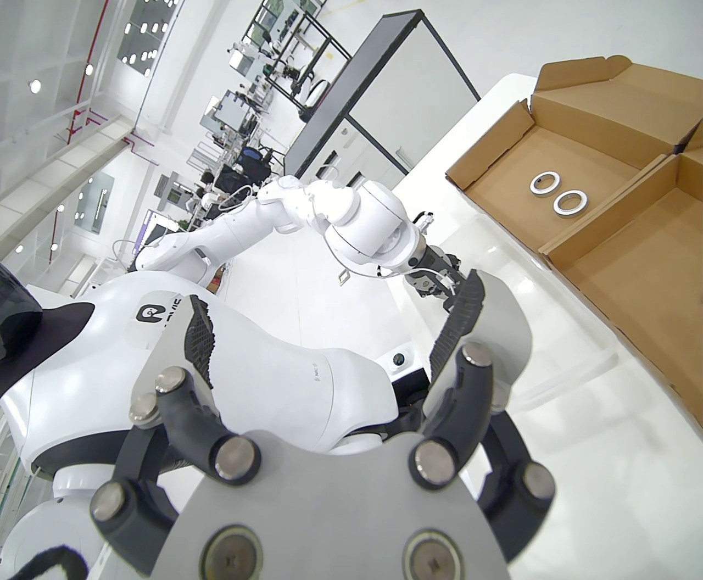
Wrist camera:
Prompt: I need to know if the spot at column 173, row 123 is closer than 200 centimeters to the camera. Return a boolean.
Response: False

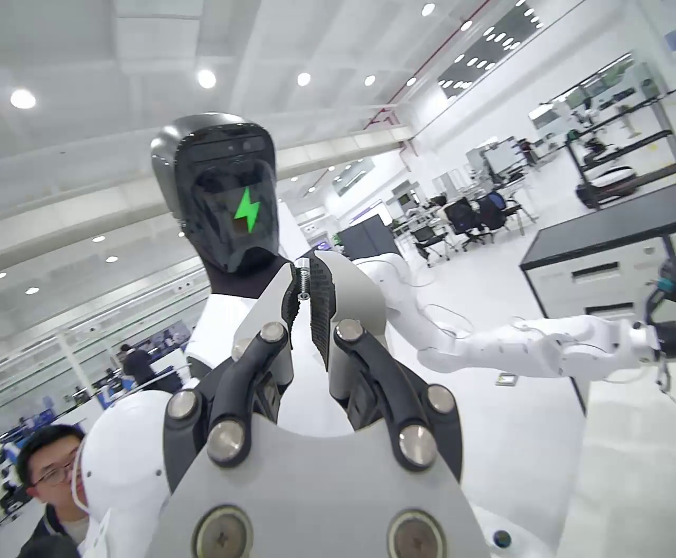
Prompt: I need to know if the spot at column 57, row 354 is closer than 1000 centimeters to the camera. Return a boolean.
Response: True

